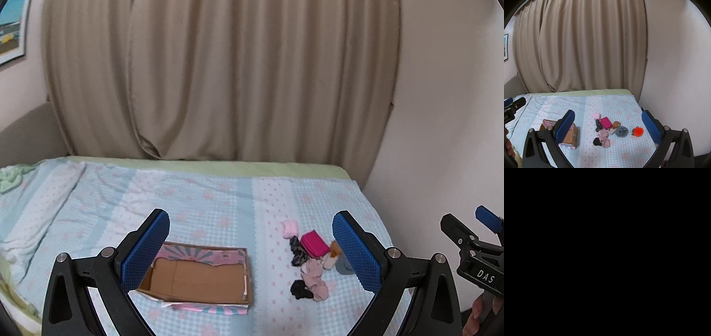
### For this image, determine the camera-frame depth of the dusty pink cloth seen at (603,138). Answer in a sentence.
Along the camera's viewing axis, the dusty pink cloth seen at (603,138) is 475 millimeters out.

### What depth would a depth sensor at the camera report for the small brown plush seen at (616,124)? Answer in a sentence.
The small brown plush seen at (616,124) appears at a camera distance of 549 millimeters.

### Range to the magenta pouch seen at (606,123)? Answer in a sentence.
The camera is separated from the magenta pouch seen at (606,123) by 569 millimeters.

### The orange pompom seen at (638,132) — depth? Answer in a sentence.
The distance between the lens and the orange pompom seen at (638,132) is 471 millimeters.

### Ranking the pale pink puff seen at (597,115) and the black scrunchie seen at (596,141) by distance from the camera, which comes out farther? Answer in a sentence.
Given the pale pink puff seen at (597,115) and the black scrunchie seen at (596,141), the farther one from the lens is the pale pink puff.

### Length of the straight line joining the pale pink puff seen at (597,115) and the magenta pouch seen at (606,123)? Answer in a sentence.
The real-world distance between the pale pink puff seen at (597,115) and the magenta pouch seen at (606,123) is approximately 106 millimeters.

